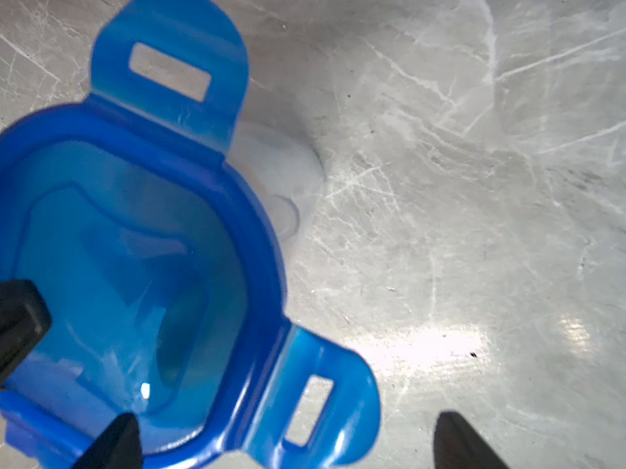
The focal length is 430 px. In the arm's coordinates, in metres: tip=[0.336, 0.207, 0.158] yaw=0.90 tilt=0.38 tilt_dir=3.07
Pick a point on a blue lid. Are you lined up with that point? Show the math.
Blue lid: pixel (111, 209)
Going straight down, the gripper lands at: (300, 402)
Gap right in the picture: about -0.042 m
Gap up in the picture: about 0.045 m
Picture right, in the arm's axes = (cos(yaw), sin(yaw)) = (cos(0.90), sin(0.90)) = (0.622, 0.783)
Picture up, in the arm's axes = (-sin(yaw), cos(yaw)) = (-0.783, 0.622)
Move = gap right * picture right + gap up * picture up = -0.042 * (0.622, 0.783) + 0.045 * (-0.783, 0.622) = (-0.061, -0.005) m
New position = tip + move = (0.336, 0.207) + (-0.061, -0.005) = (0.275, 0.202) m
Length of the move = sqrt((-0.061)^2 + (-0.005)^2) = 0.061 m
Lined up (within 0.02 m)? 0.061 >= 0.02, so no
